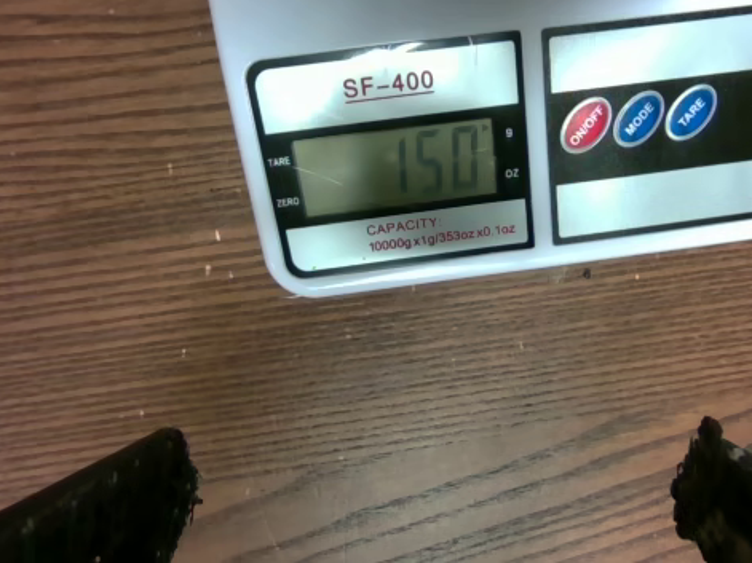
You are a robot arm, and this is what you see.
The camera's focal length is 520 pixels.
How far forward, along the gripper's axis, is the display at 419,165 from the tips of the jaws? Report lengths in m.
0.06

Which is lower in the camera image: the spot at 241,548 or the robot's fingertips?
the spot at 241,548

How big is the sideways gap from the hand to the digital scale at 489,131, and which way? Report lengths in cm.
1 right

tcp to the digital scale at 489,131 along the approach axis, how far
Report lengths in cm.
7

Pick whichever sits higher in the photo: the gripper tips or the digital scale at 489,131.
the digital scale at 489,131

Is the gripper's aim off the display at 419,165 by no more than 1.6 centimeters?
no

